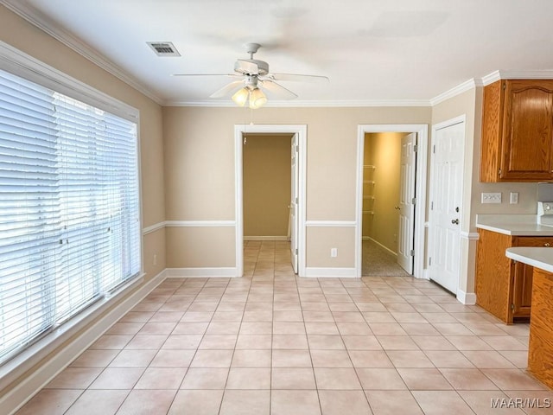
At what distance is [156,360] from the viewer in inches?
97.3

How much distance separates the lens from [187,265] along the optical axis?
465cm

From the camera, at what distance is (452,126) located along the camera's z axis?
393 cm

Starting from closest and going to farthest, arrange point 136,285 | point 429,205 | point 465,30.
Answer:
point 465,30, point 136,285, point 429,205

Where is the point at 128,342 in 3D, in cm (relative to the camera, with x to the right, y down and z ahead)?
(-126, 115, 276)

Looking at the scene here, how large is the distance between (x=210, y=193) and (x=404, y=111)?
2.91m

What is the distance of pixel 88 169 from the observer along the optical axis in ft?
8.96

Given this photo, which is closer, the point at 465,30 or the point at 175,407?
the point at 175,407

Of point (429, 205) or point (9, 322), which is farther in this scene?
point (429, 205)

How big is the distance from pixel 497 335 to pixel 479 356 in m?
0.50

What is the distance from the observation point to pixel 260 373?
229 cm

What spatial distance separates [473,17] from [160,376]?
10.6 ft

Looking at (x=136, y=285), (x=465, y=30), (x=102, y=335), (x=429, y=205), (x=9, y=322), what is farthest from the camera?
(x=429, y=205)

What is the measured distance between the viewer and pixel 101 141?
115 inches

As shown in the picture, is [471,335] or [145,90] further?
[145,90]

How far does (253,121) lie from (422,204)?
2.59m

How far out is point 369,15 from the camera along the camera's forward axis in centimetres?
212

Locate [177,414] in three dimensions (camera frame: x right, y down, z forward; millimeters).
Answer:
(-578, 1209, 1900)

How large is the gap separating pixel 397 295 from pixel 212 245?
2.52 metres

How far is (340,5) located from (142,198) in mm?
2872

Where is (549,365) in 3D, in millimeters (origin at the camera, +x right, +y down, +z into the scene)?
(1779, 1026, 2115)

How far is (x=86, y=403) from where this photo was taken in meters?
2.01

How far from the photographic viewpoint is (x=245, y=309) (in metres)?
3.48
